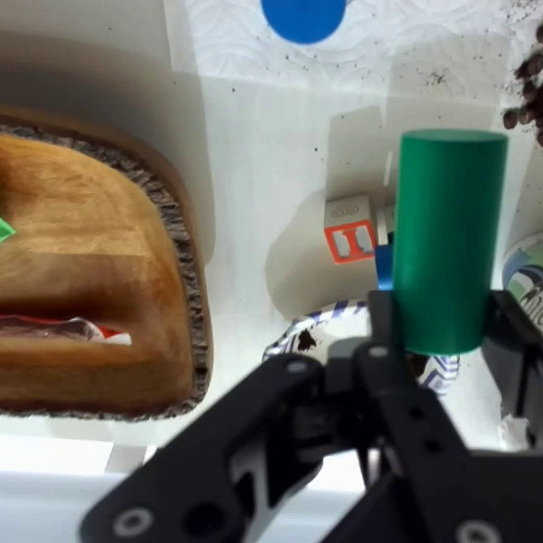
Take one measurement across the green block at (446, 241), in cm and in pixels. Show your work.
Real size ≈ 2.9 cm
Opposite edges: (389, 234), (494, 248)
Apparent size = √((494 − 389)² + (248 − 234)²) = 106 px
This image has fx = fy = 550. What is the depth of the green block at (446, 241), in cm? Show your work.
Depth = focal length × real size / apparent size = 550 × 2.9 / 106 = 15.0 cm
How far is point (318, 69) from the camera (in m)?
0.306
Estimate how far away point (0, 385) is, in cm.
43.3
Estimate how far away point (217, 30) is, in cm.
29.2
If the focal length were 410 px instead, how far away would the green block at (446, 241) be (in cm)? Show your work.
Depth = focal length × real size / apparent size = 410 × 2.9 / 106 = 11.2 cm
